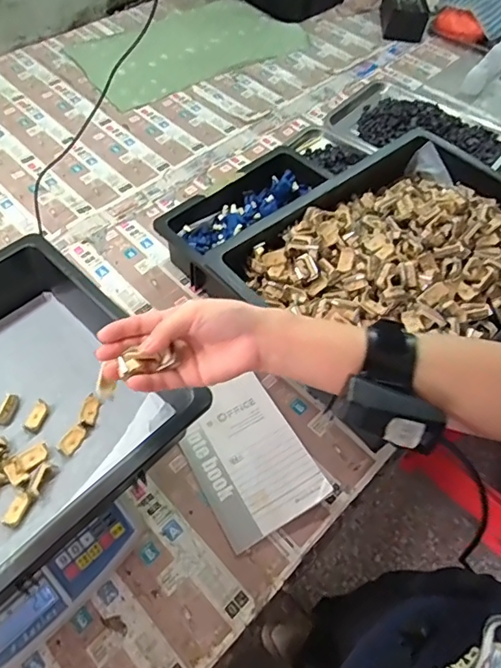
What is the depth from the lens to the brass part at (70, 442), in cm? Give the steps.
Edge pixels: (84, 427), (61, 454)
Actual span across the view ≈ 3.8 cm
Span in the image = √((84 − 61)² + (454 − 427)²) = 35 px
Focal length ≈ 490 px
Depth = focal length × actual span / span in the image = 490 × 3.8 / 35 = 53.2 cm
